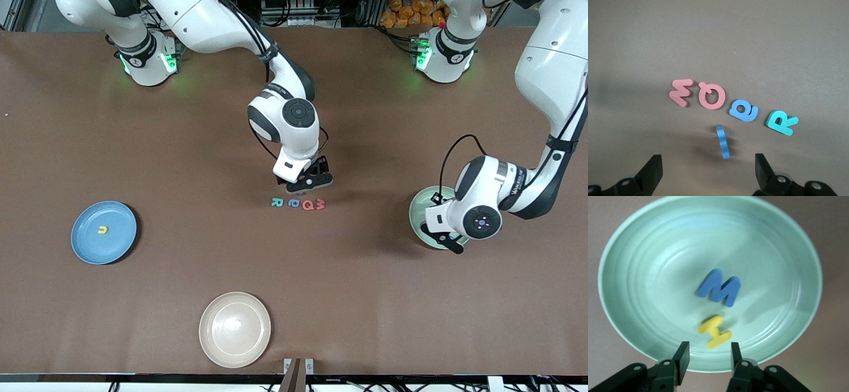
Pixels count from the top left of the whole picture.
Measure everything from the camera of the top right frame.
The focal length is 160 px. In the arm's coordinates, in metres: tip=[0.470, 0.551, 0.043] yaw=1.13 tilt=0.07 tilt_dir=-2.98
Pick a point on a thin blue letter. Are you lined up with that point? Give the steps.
Thin blue letter: at (722, 141)
Where the gripper would land: (711, 142)
Gap right in the image: about 0.014 m
Gap up in the image: about 0.008 m
Image right, in the arm's axes = (cos(yaw), sin(yaw)) = (cos(1.13), sin(1.13)) = (0.427, 0.904)
Image up, in the arm's axes = (-sin(yaw), cos(yaw)) = (-0.904, 0.427)
Move = gap right * image right + gap up * image up = 0.014 * (0.427, 0.904) + 0.008 * (-0.904, 0.427) = (-0.001, 0.016) m
Goal = tip + move = (0.470, 0.551) + (-0.001, 0.016) = (0.469, 0.567) m
Length of the move = sqrt((-0.001)^2 + 0.016^2) = 0.016 m
Lined up (within 0.02 m)? 0.016 < 0.02, so yes
